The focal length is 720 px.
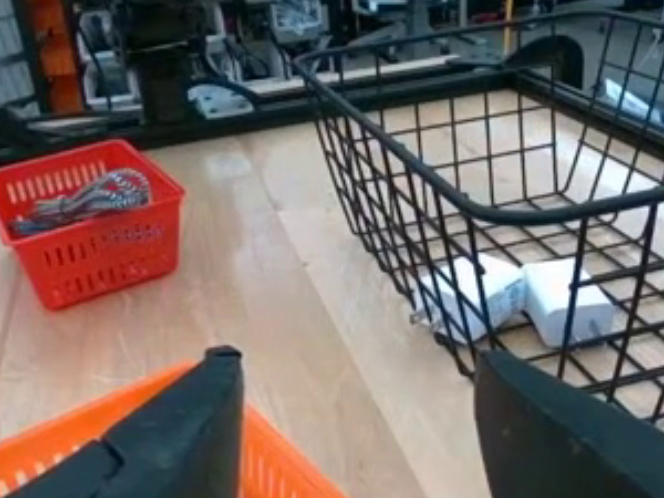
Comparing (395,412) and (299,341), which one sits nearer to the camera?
(395,412)

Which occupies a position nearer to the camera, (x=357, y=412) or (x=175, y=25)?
(x=357, y=412)

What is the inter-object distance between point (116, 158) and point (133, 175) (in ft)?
0.403

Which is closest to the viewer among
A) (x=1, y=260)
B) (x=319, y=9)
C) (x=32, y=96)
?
(x=1, y=260)

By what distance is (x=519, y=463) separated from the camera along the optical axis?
90 millimetres

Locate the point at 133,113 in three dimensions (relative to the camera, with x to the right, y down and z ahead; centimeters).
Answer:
(-20.8, -14.0, 73.7)

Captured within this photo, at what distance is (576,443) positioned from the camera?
0.249 feet

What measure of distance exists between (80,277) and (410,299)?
200 mm

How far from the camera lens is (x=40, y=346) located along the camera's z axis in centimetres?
40.4

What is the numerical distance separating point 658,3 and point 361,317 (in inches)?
146.14

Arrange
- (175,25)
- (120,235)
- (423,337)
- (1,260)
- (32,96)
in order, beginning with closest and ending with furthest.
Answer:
(423,337)
(120,235)
(1,260)
(175,25)
(32,96)

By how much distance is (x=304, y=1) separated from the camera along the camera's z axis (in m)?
2.213

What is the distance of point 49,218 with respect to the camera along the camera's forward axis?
1.532 feet

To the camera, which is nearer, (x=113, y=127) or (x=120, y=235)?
(x=120, y=235)

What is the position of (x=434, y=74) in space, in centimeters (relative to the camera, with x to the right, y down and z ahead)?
(11.4, -19.7, 81.8)

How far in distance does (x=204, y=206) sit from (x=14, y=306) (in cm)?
17.1

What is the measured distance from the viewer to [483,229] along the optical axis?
1.611 feet

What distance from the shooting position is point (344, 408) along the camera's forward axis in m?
0.337

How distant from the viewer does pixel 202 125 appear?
711mm

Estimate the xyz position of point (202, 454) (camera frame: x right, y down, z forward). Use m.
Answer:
(-0.014, 0.022, 0.075)

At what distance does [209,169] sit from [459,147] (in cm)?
22.2

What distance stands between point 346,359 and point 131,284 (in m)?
0.162

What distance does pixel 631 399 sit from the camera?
0.329 m
